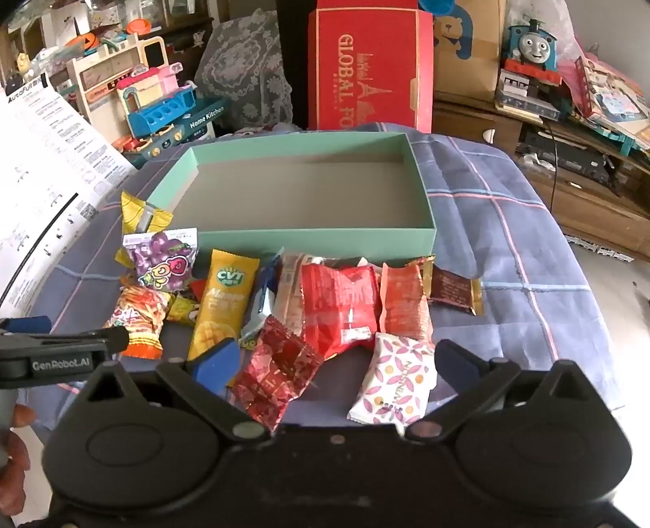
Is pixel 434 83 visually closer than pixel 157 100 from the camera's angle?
Yes

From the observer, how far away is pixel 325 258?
327 mm

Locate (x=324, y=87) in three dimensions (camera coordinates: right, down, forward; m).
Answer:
(-0.032, -0.490, 0.716)

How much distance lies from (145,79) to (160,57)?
0.484ft

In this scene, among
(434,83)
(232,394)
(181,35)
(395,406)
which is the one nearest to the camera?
(395,406)

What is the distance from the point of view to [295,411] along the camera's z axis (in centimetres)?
23.0

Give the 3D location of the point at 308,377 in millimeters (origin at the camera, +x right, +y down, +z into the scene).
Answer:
(-20, 82, 217)

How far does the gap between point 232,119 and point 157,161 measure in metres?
0.713

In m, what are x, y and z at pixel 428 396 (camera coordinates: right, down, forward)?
(0.079, 0.109, 0.231)

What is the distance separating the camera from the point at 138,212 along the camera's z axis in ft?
0.907

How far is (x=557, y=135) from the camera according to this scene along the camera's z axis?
0.724 metres

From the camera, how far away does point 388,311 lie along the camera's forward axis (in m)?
0.276

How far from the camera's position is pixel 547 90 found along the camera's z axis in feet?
2.355

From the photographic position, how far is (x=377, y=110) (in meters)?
0.724

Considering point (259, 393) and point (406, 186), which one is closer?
point (259, 393)

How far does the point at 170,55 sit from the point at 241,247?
1.313 metres

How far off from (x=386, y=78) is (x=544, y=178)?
59.3cm

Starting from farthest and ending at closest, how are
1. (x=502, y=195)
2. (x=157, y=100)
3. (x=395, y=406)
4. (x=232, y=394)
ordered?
(x=157, y=100)
(x=502, y=195)
(x=232, y=394)
(x=395, y=406)

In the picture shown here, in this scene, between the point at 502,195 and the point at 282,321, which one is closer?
the point at 282,321

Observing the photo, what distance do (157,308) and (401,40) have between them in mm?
801

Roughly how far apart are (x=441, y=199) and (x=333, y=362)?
283 mm

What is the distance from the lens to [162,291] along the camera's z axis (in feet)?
0.967

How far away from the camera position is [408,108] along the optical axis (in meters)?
0.706
